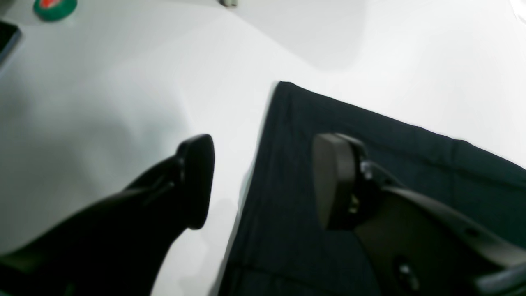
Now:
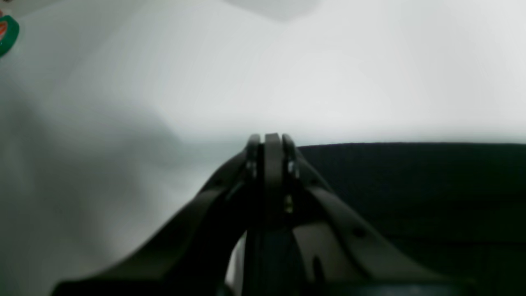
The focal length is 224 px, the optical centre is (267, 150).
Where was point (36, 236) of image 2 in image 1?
[29, 208]
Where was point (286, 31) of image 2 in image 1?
[318, 78]
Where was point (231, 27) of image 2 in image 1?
[271, 62]
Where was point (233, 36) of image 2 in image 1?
[271, 70]
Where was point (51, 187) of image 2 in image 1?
[61, 162]
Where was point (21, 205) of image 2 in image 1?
[25, 173]
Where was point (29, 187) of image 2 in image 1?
[39, 157]
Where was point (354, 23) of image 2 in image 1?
[377, 86]
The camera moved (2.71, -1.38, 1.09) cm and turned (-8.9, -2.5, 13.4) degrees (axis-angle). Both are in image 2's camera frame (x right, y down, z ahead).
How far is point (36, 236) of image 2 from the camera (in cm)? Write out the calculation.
In image 1: (29, 208)
Lens distortion: too large to triangulate
Depth ≈ 21.7 cm
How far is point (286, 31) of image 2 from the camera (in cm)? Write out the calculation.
In image 1: (318, 78)
Lens distortion: small
Corrected for the turn = (318, 78) rotated by (8.9, 2.5, -13.4) degrees = (308, 24)
Shift in x = 308 - 286 = 22 px
Pixels from centre = 308 - 267 = 41 px
Depth = (focal length × move right - pixels from centre × move ahead) / shift = (224 × 2.71 - 41 × 1.09) / 22 = (607.04 - 44.69) / 22 = 562.35 / 22 = 25.6 cm
